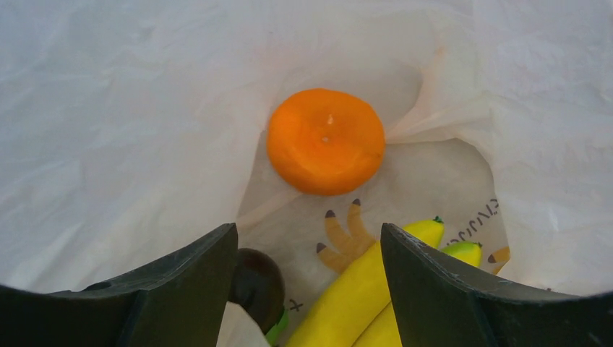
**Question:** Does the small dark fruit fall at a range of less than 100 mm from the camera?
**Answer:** No.

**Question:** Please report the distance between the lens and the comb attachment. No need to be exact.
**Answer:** I can't find the comb attachment in this picture.

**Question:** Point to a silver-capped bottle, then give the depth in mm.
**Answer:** I can't see the silver-capped bottle here.

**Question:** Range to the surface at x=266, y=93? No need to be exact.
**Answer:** About 278 mm.

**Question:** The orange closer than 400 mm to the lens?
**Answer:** Yes.

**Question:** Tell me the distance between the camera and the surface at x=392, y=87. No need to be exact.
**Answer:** About 272 mm.

